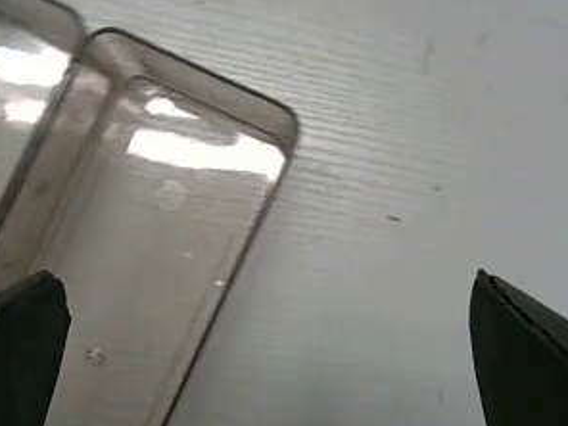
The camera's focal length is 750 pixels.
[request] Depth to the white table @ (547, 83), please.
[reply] 12.3 inches
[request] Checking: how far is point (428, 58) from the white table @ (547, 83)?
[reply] 2.0 inches
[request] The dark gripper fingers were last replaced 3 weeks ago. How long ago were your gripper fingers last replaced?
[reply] 3 weeks ago
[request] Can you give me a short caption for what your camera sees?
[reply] A clear, divided plastic tray rests on a pale surface between two dark gripper fingers.
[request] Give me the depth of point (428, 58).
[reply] 12.2 inches
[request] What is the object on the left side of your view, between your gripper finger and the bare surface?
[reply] A clear plastic tray
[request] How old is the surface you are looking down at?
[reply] I can't tell its age from the photo.
